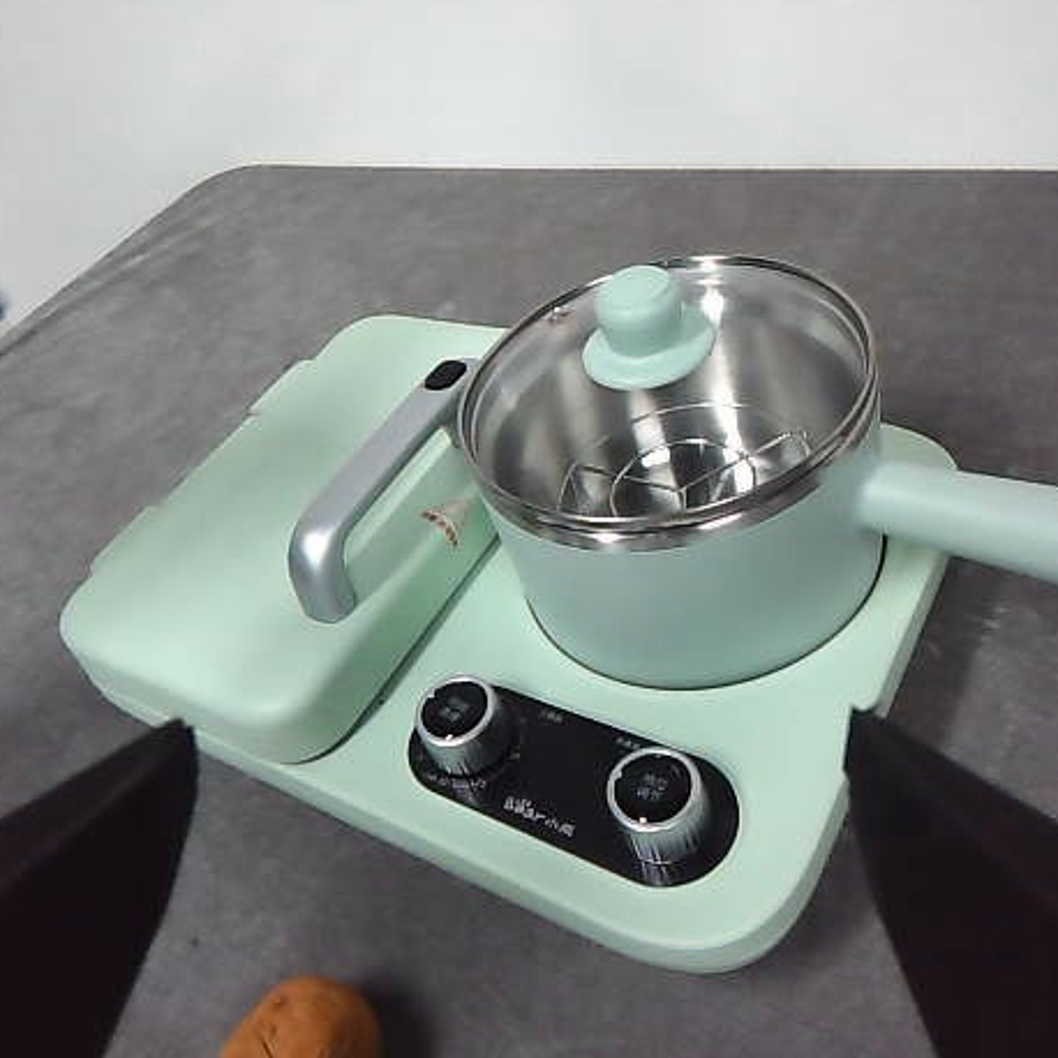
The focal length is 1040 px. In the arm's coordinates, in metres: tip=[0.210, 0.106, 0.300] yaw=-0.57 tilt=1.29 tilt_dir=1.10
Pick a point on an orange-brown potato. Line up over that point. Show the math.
Orange-brown potato: pixel (308, 1017)
Spot straight below the gripper: below the image
Gap right in the image ≈ -0.148 m
Gap up in the image ≈ 0.093 m
Image right, in the arm's axes = (cos(yaw), sin(yaw)) = (cos(-0.57), sin(-0.57)) = (0.842, -0.540)
Image up, in the arm's axes = (-sin(yaw), cos(yaw)) = (0.540, 0.842)
Move = gap right × image right + gap up × image up = -0.148 × (0.842, -0.540) + 0.093 × (0.540, 0.842) = (-0.074, 0.158) m
New position = tip + move = (0.210, 0.106) + (-0.074, 0.158) = (0.136, 0.264) m
Length of the move = √((-0.074)² + 0.158²) = 0.174 m
Lined up to begin with (within 0.02 m)? 0.174 ≥ 0.02, so no
